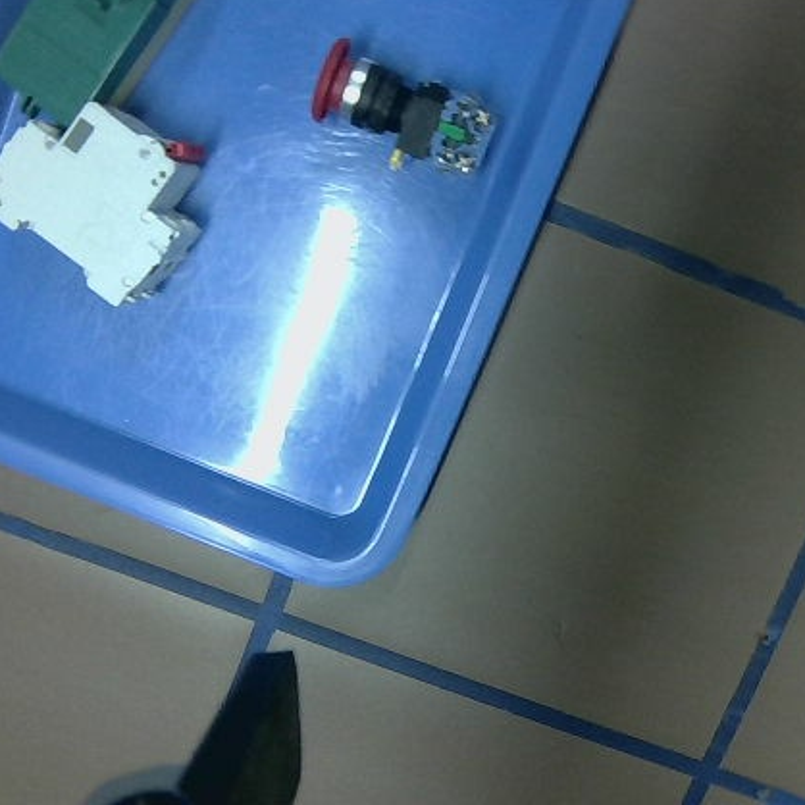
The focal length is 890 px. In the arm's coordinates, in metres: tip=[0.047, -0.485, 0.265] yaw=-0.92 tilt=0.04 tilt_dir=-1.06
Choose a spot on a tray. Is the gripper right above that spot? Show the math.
Tray: pixel (264, 409)
Where the gripper would land: (502, 398)
Offset right in the image ~ -0.115 m
Offset up in the image ~ -0.003 m
Image right, in the arm's axes = (cos(yaw), sin(yaw)) = (cos(-0.92), sin(-0.92)) = (0.606, -0.796)
Image up, in the arm's axes = (-sin(yaw), cos(yaw)) = (0.796, 0.606)
Move = offset right * image right + offset up * image up = -0.115 * (0.606, -0.796) + (-0.003) * (0.796, 0.606) = (-0.072, 0.090) m
Goal = tip + move = (0.047, -0.485) + (-0.072, 0.090) = (-0.025, -0.395) m
Length of the move = sqrt((-0.072)**2 + 0.090**2) = 0.115 m
Lined up (within 0.02 m)? 0.115 >= 0.02, so no
